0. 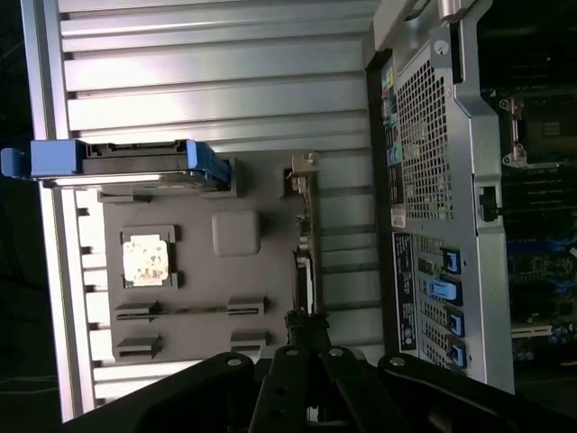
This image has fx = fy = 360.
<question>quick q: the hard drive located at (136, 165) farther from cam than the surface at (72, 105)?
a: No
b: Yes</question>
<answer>a: No</answer>
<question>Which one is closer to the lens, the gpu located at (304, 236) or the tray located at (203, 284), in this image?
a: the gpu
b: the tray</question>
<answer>a: the gpu</answer>
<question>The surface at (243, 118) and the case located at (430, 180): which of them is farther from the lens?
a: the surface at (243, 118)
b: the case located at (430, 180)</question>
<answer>a: the surface at (243, 118)</answer>
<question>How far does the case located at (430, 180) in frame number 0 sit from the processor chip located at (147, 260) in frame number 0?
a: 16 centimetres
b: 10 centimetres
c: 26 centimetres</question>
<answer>c: 26 centimetres</answer>
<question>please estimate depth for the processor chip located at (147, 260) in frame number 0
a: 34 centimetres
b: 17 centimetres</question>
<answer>a: 34 centimetres</answer>
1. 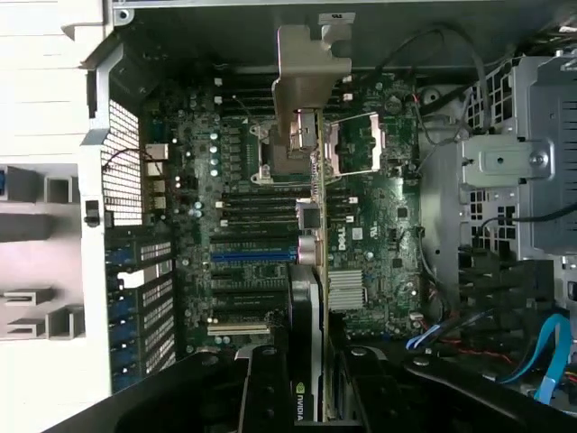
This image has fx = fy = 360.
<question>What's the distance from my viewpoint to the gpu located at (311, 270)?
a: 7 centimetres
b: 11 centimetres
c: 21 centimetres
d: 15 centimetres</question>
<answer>d: 15 centimetres</answer>
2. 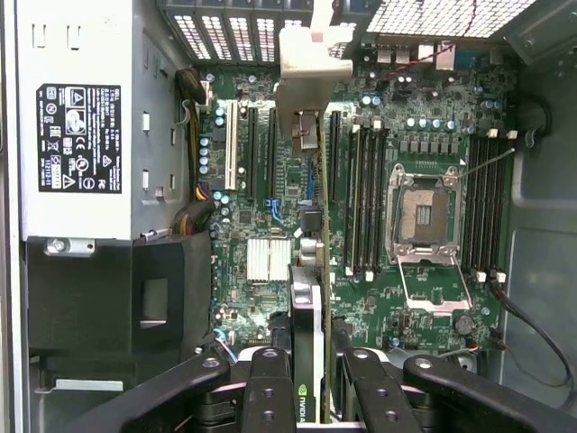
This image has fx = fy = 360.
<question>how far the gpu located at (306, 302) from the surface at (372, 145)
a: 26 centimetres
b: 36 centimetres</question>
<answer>a: 26 centimetres</answer>
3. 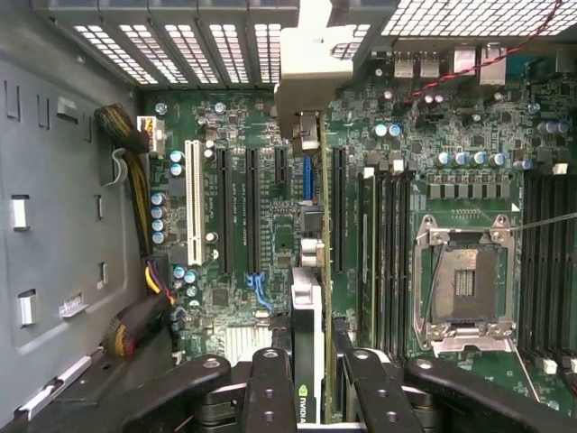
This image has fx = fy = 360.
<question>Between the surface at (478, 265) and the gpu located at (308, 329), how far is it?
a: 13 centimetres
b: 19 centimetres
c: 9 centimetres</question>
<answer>b: 19 centimetres</answer>
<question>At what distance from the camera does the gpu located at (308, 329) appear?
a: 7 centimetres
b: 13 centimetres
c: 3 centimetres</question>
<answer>b: 13 centimetres</answer>
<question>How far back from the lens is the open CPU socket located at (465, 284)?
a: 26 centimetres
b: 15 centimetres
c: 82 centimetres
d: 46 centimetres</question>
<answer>a: 26 centimetres</answer>
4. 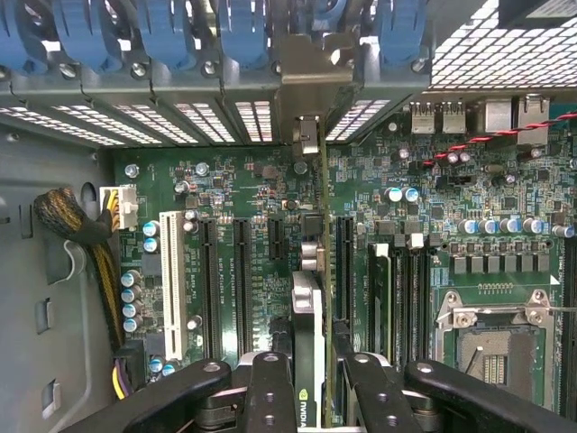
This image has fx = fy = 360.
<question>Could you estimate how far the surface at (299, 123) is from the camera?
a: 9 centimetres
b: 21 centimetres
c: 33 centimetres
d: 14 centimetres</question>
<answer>d: 14 centimetres</answer>
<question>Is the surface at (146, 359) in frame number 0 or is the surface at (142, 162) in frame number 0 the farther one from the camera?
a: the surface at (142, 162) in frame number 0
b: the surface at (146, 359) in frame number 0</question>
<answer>b: the surface at (146, 359) in frame number 0</answer>
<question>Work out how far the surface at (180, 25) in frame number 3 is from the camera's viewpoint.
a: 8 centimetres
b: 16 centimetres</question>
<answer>b: 16 centimetres</answer>
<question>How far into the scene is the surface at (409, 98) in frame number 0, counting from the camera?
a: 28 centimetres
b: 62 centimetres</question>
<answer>a: 28 centimetres</answer>
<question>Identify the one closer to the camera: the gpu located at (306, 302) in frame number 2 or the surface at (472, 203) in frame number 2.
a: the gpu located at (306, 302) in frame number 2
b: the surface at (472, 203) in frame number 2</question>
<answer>a: the gpu located at (306, 302) in frame number 2</answer>
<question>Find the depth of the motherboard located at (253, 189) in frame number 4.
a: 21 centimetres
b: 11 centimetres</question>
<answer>a: 21 centimetres</answer>
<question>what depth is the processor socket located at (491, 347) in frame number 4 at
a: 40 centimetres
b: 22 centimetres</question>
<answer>b: 22 centimetres</answer>
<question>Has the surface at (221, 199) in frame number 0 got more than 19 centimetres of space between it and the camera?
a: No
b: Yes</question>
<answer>b: Yes</answer>
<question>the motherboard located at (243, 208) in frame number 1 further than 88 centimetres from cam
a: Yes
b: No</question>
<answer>b: No</answer>
